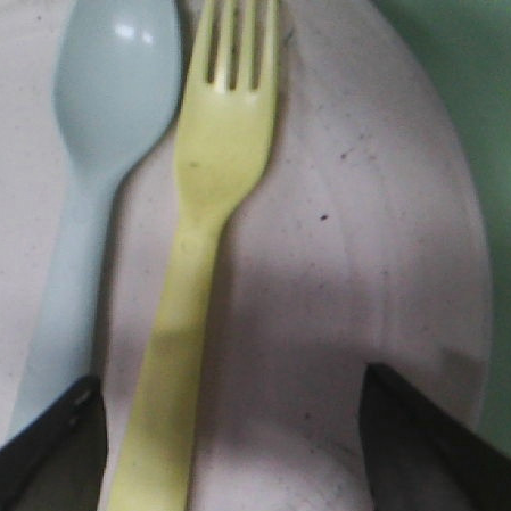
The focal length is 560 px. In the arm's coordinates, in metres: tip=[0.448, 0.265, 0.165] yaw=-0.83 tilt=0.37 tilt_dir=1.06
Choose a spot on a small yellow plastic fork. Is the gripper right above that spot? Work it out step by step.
Small yellow plastic fork: pixel (227, 113)
Going straight down, the gripper lands at: (258, 376)
Error right in the picture ~ -0.006 m
Error up in the picture ~ 0.069 m
Picture right, in the arm's axes = (cos(yaw), sin(yaw)) = (cos(-0.83), sin(-0.83)) = (0.675, -0.738)
Picture up, in the arm's axes = (-sin(yaw), cos(yaw)) = (0.738, 0.675)
Move = error right * picture right + error up * picture up = -0.006 * (0.675, -0.738) + 0.069 * (0.738, 0.675) = (0.047, 0.051) m
Target = tip + move = (0.448, 0.265) + (0.047, 0.051) = (0.495, 0.316) m
Distance to move = sqrt(0.047**2 + 0.051**2) = 0.069 m
Lined up (within 0.02 m)? 0.069 >= 0.02, so no
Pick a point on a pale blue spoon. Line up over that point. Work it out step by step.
Pale blue spoon: pixel (117, 71)
Going straight down, the gripper lands at: (258, 376)
Error right in the picture ~ -0.033 m
Error up in the picture ~ 0.080 m
Picture right, in the arm's axes = (cos(yaw), sin(yaw)) = (cos(-0.83), sin(-0.83)) = (0.675, -0.738)
Picture up, in the arm's axes = (-sin(yaw), cos(yaw)) = (0.738, 0.675)
Move = error right * picture right + error up * picture up = -0.033 * (0.675, -0.738) + 0.080 * (0.738, 0.675) = (0.037, 0.078) m
Target = tip + move = (0.448, 0.265) + (0.037, 0.078) = (0.485, 0.343) m
Distance to move = sqrt(0.037**2 + 0.078**2) = 0.086 m
Lined up already (within 0.02 m)? 0.086 >= 0.02, so no
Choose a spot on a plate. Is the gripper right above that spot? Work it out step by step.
Plate: pixel (353, 261)
Going straight down, the gripper lands at: (258, 376)
Error right in the picture ~ 0.026 m
Error up in the picture ~ 0.031 m
Picture right, in the arm's axes = (cos(yaw), sin(yaw)) = (cos(-0.83), sin(-0.83)) = (0.675, -0.738)
Picture up, in the arm's axes = (-sin(yaw), cos(yaw)) = (0.738, 0.675)
Move = error right * picture right + error up * picture up = 0.026 * (0.675, -0.738) + 0.031 * (0.738, 0.675) = (0.040, 0.002) m
Target = tip + move = (0.448, 0.265) + (0.040, 0.002) = (0.488, 0.267) m
Distance to move = sqrt(0.040**2 + 0.002**2) = 0.040 m
Lined up (within 0.02 m)? 0.040 >= 0.02, so no
